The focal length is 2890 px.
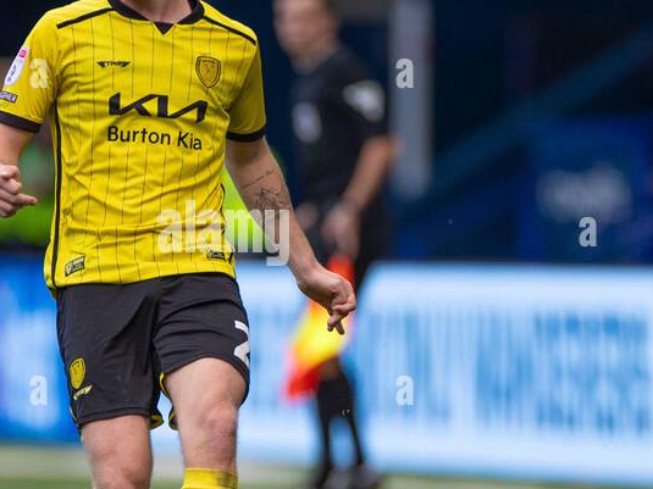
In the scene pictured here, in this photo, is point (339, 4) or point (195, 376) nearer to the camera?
point (195, 376)

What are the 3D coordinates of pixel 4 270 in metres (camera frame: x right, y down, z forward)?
(-2.13, 0.17, 19.05)

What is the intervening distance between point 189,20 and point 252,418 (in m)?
9.91

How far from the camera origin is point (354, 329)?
646 inches

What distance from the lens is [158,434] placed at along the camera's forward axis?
18.4 meters

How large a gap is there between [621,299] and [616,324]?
5.5 inches

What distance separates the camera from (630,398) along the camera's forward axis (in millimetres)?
15220

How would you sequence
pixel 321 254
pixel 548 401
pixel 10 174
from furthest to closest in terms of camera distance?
1. pixel 548 401
2. pixel 321 254
3. pixel 10 174

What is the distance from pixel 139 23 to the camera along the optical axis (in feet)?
25.1

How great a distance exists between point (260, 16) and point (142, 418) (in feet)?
48.2

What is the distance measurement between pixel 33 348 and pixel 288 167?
3.28 m

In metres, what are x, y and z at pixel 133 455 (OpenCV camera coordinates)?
(-0.50, 0.55, 7.46)

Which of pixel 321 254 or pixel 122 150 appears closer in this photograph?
pixel 122 150

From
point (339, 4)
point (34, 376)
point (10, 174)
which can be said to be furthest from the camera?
point (339, 4)

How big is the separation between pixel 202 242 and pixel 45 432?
11394mm

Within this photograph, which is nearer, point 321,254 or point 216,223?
point 216,223

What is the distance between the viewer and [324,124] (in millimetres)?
13401

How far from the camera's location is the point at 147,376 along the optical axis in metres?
7.61

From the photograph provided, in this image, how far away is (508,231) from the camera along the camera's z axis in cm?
2138

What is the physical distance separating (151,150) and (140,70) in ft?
0.71

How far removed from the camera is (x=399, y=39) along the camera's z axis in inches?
881

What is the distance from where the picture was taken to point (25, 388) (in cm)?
1876

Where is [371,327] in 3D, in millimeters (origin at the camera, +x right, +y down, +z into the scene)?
(258, 476, 16546)
